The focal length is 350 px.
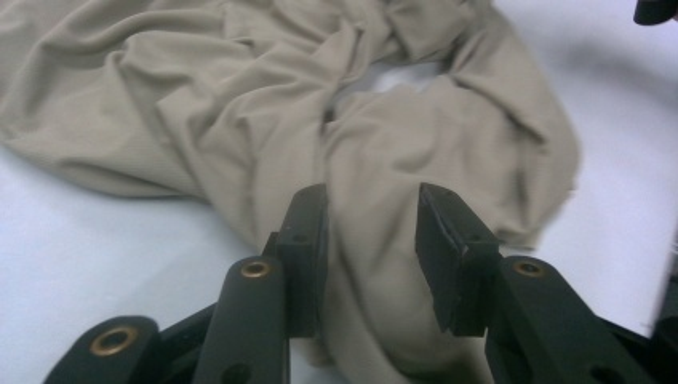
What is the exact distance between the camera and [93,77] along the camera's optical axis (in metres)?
0.184

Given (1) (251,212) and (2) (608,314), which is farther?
(2) (608,314)

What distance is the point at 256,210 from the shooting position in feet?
0.397

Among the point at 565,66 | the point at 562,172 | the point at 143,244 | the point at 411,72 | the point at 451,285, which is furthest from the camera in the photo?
the point at 565,66

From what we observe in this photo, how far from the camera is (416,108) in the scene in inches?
6.86

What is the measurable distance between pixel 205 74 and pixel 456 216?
0.538ft

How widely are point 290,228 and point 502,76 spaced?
0.606ft

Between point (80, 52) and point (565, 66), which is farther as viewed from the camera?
point (565, 66)

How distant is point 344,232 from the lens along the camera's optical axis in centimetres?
10.5

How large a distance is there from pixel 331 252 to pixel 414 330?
1.22 inches

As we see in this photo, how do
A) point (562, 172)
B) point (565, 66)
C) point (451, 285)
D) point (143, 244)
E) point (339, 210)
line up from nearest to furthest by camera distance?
point (451, 285), point (339, 210), point (143, 244), point (562, 172), point (565, 66)

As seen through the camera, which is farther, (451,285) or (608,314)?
(608,314)

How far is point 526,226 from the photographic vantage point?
0.161 m

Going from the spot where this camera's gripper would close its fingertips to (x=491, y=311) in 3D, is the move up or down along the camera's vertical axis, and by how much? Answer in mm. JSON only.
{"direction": "down", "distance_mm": 18}

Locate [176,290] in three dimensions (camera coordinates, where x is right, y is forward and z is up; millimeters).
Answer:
(-62, 132, -38)

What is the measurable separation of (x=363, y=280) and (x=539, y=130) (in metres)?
0.140

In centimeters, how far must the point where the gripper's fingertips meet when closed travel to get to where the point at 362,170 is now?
2.1

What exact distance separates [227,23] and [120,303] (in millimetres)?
183

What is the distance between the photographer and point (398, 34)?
22.9 centimetres

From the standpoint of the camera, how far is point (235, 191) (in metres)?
0.133

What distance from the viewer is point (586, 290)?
0.521ft

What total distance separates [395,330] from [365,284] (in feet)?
0.047

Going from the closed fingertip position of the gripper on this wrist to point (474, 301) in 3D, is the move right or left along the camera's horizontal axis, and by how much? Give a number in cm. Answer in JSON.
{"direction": "right", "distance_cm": 1.9}

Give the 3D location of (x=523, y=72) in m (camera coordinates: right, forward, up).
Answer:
(0.115, 0.212, 0.073)

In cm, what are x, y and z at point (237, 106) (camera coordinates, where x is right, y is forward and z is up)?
(-4.7, 16.4, 4.0)

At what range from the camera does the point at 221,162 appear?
143mm

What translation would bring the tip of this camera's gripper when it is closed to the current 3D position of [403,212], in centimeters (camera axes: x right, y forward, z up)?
(1.1, 0.1, 0.0)
